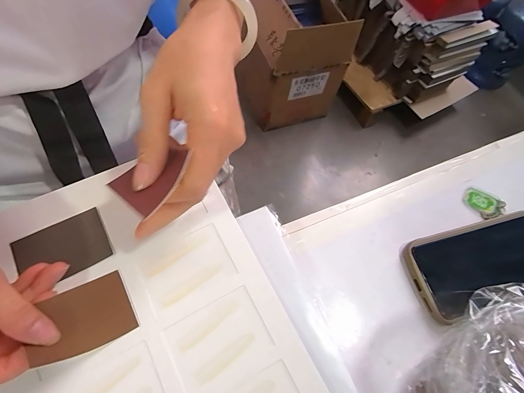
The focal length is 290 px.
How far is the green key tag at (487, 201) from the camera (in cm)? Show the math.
Endpoints: (464, 192), (503, 214)
True size ≈ 5.2 cm
Size in pixels = √((503 - 464)² + (214 - 192)²) = 45 px
Distance from the camera = focal length · true size / size in pixels = 290 · 5.2 / 45 = 33.5 cm
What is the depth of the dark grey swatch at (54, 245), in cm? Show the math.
Endpoints: (17, 270), (106, 232)
True size ≈ 7.9 cm
Size in pixels = √((106 - 17)² + (270 - 232)²) = 97 px
Distance from the camera = focal length · true size / size in pixels = 290 · 7.9 / 97 = 23.6 cm
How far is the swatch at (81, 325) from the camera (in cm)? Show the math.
Endpoints: (24, 346), (131, 302)
True size ≈ 8.3 cm
Size in pixels = √((131 - 24)² + (346 - 302)²) = 116 px
Distance from the camera = focal length · true size / size in pixels = 290 · 8.3 / 116 = 20.8 cm
